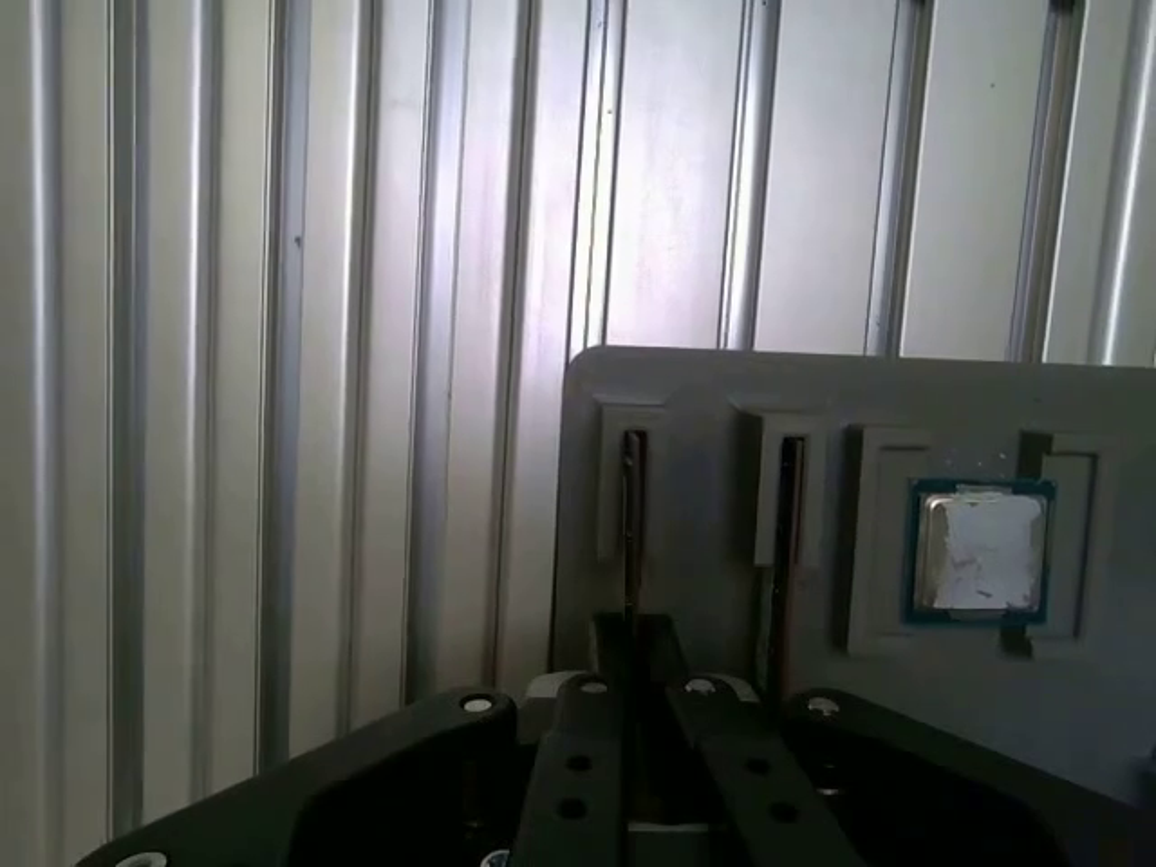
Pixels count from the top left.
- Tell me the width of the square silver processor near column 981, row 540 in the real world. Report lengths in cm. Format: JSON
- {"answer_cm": 3.2}
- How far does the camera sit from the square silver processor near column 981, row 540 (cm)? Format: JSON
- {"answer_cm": 17.2}
